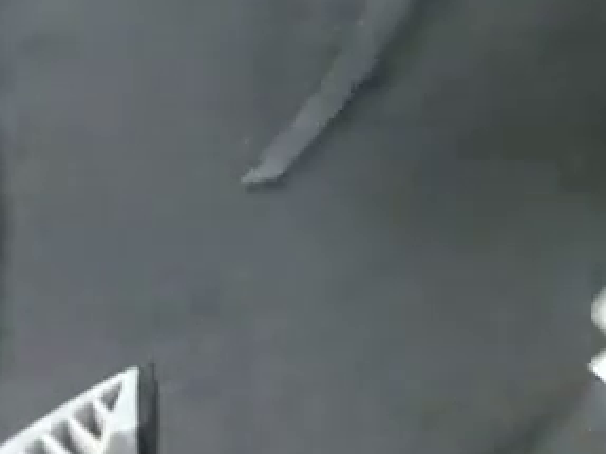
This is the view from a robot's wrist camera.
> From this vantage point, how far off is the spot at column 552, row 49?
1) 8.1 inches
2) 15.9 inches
1) 8.1 inches
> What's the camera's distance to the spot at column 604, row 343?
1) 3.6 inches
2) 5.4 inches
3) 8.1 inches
3) 8.1 inches
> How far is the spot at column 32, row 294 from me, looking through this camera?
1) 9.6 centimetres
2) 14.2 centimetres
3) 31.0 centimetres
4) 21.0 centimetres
4) 21.0 centimetres
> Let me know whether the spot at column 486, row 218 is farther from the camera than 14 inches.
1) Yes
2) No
2) No
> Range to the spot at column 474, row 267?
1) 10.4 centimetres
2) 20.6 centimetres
2) 20.6 centimetres
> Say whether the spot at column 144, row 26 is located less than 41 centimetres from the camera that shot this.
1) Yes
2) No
1) Yes
